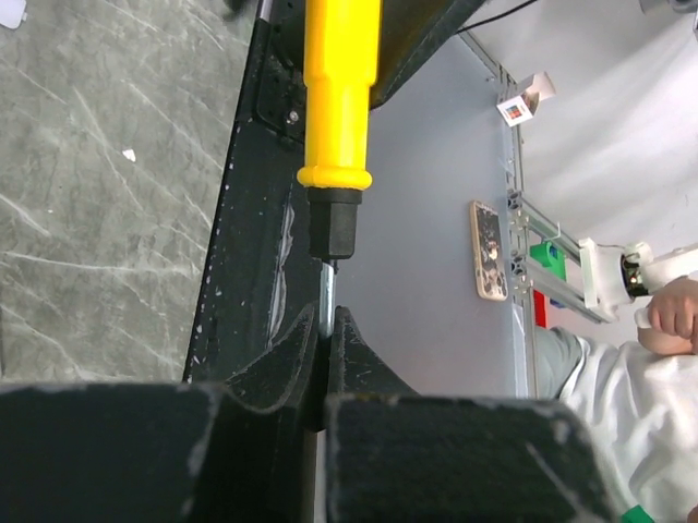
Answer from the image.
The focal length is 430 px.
### what is distance of the surface at (305, 278) to the camera
around 39.6cm

### How far back from the lens is the surface at (38, 87)?
around 28.0cm

### Check whether the surface at (113, 336) lies at a greater depth than the surface at (651, 117).
no

### Please determine how far apart the surface at (38, 87) and the surface at (479, 207) are.
around 55.8cm

### Check: the surface at (572, 28) nearer than 49cm to camera?
no

### The surface at (479, 207) is how far from the camera?
around 65.9cm

### Quick check: how far is the surface at (651, 117) from the surface at (113, 336)?
around 120.1cm

### Give me the direct distance from the surface at (69, 88) to the surface at (305, 278).
around 22.9cm

